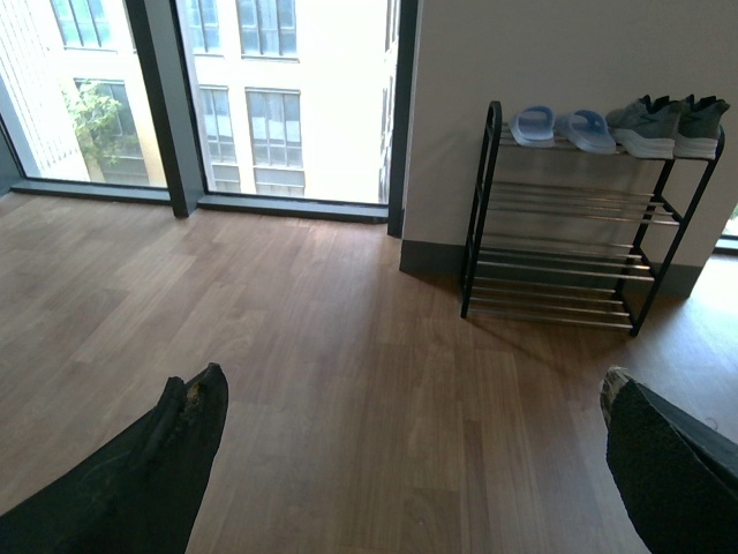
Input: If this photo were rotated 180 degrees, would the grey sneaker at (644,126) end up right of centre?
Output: no
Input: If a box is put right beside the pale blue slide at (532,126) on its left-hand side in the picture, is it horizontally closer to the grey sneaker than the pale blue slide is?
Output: no
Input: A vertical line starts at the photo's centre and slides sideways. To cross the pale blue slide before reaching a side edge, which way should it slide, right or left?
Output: right
